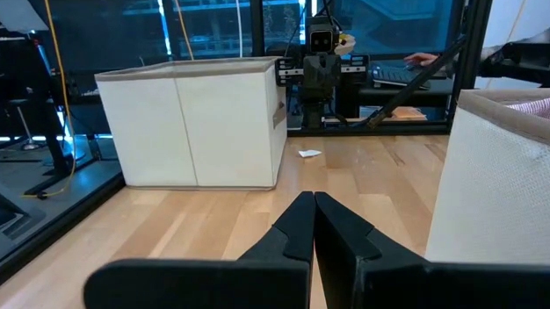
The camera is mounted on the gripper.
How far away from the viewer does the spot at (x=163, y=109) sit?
470 mm or so.

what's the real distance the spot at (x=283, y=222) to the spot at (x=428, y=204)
Approximately 435 mm.

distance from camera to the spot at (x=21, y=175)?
Roughly 2885 mm from the viewpoint.

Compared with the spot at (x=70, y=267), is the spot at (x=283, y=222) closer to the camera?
Yep

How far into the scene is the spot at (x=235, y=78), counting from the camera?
435 mm or so.

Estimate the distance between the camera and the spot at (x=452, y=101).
The spot at (x=452, y=101) sits about 737 mm away.

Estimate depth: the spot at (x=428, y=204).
Approximately 437 mm.

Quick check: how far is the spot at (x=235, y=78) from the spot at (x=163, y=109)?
They're about 134 mm apart.

